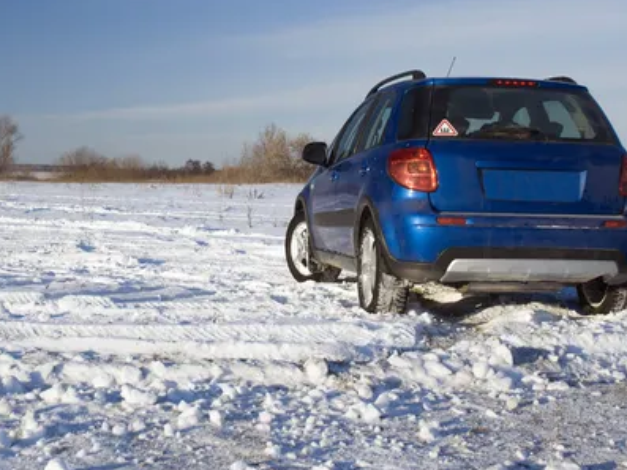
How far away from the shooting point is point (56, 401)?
12.5ft

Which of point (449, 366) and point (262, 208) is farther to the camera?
point (262, 208)

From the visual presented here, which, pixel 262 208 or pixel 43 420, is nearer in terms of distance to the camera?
pixel 43 420

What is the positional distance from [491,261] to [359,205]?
3.92ft

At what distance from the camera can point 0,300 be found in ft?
20.8

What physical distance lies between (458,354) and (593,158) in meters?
1.64

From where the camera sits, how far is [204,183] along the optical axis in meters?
35.3

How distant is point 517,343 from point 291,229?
3756mm

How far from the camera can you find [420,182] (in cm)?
540

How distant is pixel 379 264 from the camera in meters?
5.77

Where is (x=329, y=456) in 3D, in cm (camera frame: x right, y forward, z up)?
(6, 314, -77)

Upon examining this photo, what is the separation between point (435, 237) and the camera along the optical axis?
532 centimetres

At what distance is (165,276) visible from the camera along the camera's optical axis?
7.77 metres

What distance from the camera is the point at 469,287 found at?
5693mm

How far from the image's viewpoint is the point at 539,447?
331 cm

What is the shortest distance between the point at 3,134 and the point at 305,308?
256ft

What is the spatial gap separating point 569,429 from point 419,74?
3.34 metres

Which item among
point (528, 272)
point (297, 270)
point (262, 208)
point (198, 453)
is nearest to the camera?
point (198, 453)

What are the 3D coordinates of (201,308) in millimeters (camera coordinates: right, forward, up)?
(-754, 6021, -493)

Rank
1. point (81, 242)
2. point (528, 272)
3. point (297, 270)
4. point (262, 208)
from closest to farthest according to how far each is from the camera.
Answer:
point (528, 272)
point (297, 270)
point (81, 242)
point (262, 208)

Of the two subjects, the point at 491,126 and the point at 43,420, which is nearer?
the point at 43,420

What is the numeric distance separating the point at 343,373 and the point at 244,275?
12.3 ft

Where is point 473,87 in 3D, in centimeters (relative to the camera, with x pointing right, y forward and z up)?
(105, 582, 97)
